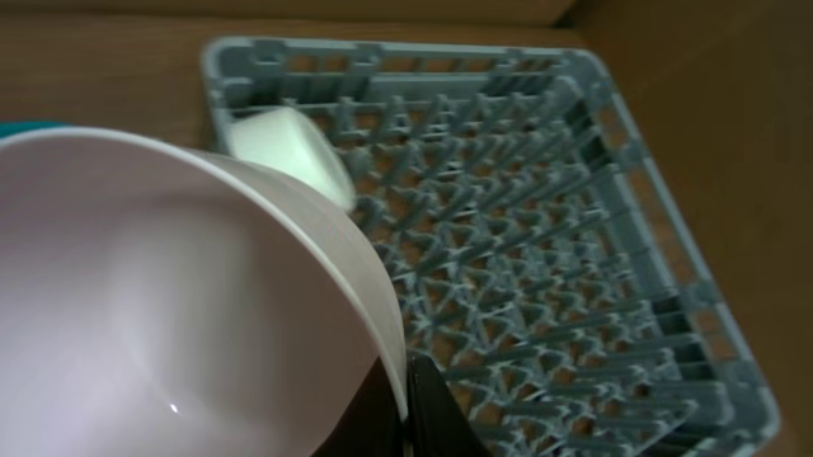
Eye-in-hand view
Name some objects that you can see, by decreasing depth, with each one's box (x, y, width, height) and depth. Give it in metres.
- gray plastic dish rack: [203, 37, 576, 419]; 0.492 m
- white cup: [226, 107, 130, 105]; 0.293 m
- white cup: [0, 127, 406, 330]; 0.138 m

